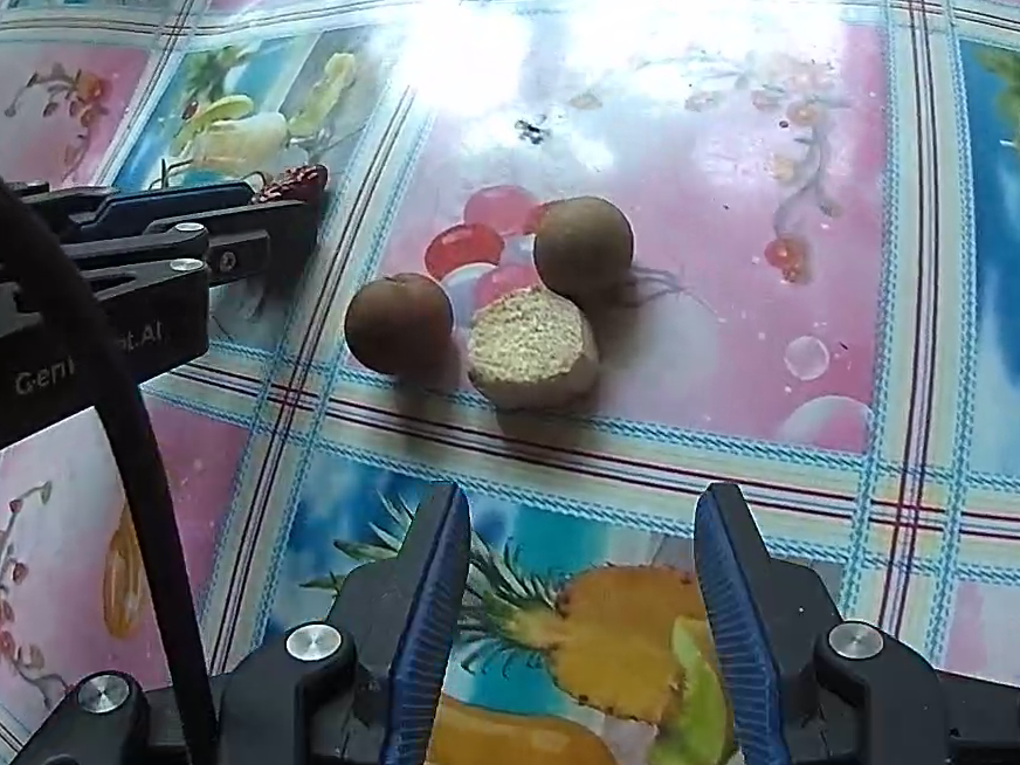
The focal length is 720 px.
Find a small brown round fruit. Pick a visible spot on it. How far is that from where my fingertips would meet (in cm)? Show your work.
Where the fingertips would meet: at (577, 522), depth: about 12.9 cm
Small brown round fruit: at (399, 323), depth: about 15.7 cm
Forward = object depth - fingertip depth = 15.7 - 12.9 = 2.8 cm
Right of the fingertips: about -3.9 cm
Down from the fingertips: about -3.7 cm
Total distance = sqrt(forward^2 + right^2 + down^2) = sqrt(2.8^2 + (-3.9)^2 + (-3.7)^2) = 6.1 cm
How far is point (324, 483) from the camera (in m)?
0.168
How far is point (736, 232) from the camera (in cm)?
16.8
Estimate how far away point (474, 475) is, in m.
0.160
